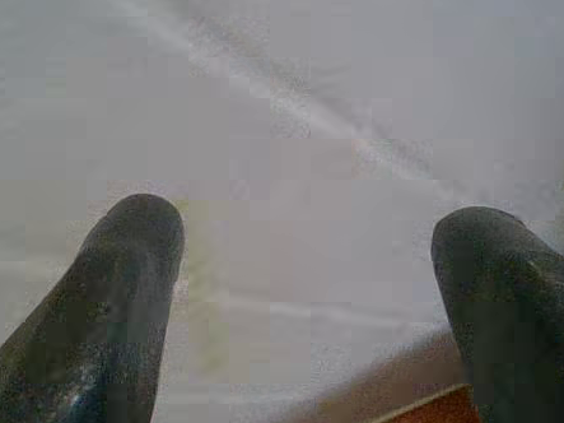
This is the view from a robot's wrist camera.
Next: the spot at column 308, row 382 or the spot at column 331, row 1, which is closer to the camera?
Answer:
the spot at column 331, row 1
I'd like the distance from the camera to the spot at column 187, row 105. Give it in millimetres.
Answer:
186 mm
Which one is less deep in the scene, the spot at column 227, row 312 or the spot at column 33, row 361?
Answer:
the spot at column 33, row 361
